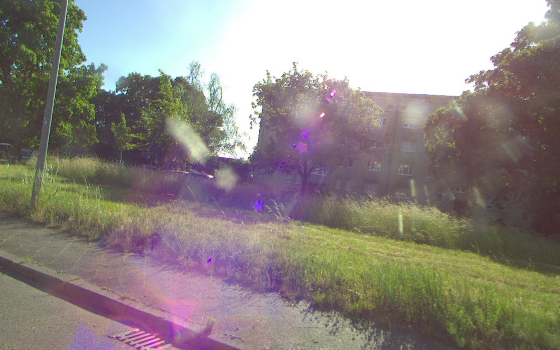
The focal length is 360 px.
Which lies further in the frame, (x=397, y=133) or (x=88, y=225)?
(x=397, y=133)

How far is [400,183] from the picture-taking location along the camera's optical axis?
42.9 m

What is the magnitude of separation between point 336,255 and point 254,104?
2643 cm

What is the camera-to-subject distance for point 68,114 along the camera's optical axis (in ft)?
88.8

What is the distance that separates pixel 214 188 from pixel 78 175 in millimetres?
8402

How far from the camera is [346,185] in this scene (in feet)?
147

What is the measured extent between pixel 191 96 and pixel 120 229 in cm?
4744

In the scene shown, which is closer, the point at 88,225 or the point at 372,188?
the point at 88,225

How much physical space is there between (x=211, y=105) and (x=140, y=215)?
4140 centimetres

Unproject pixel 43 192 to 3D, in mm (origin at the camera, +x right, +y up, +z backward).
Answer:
(-5307, -386, -7922)

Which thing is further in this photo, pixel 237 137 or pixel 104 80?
pixel 237 137

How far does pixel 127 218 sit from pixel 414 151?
4036cm

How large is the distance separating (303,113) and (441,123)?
1251 centimetres

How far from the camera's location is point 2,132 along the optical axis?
2943cm

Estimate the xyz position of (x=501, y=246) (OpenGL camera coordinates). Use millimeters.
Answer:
(6984, -2172, -11582)

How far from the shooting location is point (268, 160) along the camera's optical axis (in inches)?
1213

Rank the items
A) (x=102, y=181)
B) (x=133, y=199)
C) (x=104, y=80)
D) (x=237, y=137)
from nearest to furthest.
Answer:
(x=133, y=199)
(x=102, y=181)
(x=104, y=80)
(x=237, y=137)

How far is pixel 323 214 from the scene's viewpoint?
13.6m

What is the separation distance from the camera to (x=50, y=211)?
751cm

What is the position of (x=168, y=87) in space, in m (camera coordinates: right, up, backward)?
(-7.04, 5.27, -22.55)

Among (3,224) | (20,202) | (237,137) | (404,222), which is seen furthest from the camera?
(237,137)

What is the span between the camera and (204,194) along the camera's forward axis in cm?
1577

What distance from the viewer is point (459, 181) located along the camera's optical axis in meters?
22.7
